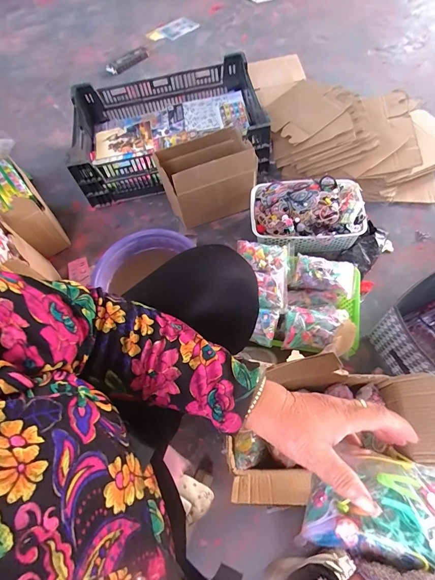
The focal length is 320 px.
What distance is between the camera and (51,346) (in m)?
0.251

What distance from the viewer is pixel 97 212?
1115 mm

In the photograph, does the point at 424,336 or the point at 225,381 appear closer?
the point at 225,381

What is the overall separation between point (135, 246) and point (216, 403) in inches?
26.79

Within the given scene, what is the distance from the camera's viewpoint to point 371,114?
1.007 metres

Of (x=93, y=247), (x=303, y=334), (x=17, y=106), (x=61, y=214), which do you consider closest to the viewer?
(x=303, y=334)

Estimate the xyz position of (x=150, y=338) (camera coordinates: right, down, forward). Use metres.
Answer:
(-0.068, 0.049, 0.329)

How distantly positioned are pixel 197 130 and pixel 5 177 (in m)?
0.622

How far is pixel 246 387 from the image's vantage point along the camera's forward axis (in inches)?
12.02

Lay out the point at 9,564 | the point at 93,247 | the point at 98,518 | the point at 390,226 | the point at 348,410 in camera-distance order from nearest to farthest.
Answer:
the point at 9,564
the point at 98,518
the point at 348,410
the point at 390,226
the point at 93,247

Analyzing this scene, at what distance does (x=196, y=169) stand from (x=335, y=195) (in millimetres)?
371

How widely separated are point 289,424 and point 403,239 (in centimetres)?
82.7

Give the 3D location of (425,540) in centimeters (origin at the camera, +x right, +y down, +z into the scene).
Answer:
(16.5, 19.9, 25.7)

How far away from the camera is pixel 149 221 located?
3.434 ft

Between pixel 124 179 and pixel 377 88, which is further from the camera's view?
pixel 377 88

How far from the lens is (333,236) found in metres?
0.846

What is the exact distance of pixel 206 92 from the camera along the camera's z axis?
116.1cm

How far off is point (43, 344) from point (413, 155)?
105.4cm

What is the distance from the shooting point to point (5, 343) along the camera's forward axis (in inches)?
8.10

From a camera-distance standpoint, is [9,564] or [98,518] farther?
[98,518]

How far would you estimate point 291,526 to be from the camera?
0.643m

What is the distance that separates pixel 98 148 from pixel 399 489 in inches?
48.28

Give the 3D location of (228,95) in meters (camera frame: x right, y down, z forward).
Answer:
(0.042, -0.707, 1.174)
